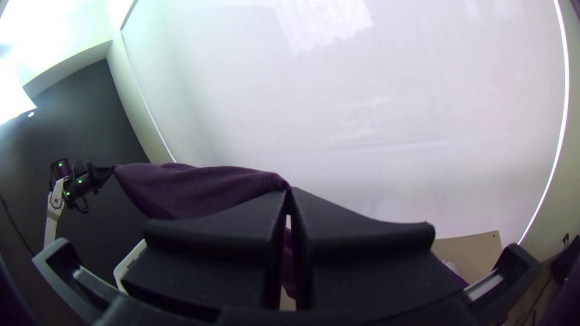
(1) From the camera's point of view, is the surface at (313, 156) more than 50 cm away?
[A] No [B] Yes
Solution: [B]
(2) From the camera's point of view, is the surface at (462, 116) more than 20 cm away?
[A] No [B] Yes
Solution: [B]
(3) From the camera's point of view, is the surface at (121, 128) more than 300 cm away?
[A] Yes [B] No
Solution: [B]
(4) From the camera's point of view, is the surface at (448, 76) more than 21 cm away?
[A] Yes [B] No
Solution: [A]
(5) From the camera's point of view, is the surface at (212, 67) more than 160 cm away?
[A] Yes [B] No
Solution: [B]
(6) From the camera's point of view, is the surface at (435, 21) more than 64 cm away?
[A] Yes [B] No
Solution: [B]
